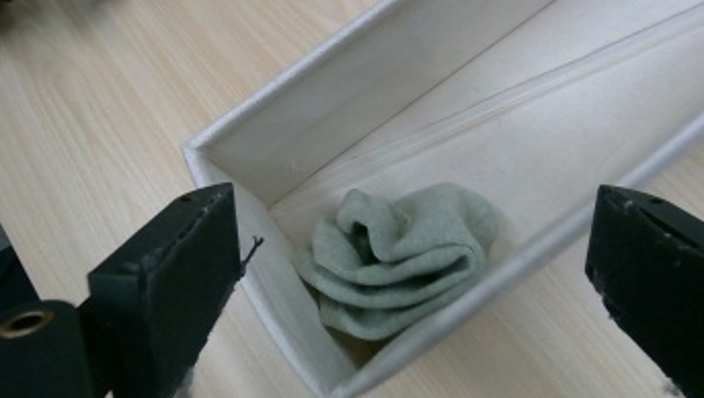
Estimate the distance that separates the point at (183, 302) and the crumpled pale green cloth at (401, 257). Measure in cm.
8.8

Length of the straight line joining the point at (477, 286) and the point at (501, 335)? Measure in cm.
10.7

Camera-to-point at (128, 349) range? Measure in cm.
6.6

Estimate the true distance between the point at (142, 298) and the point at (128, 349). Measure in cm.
0.9

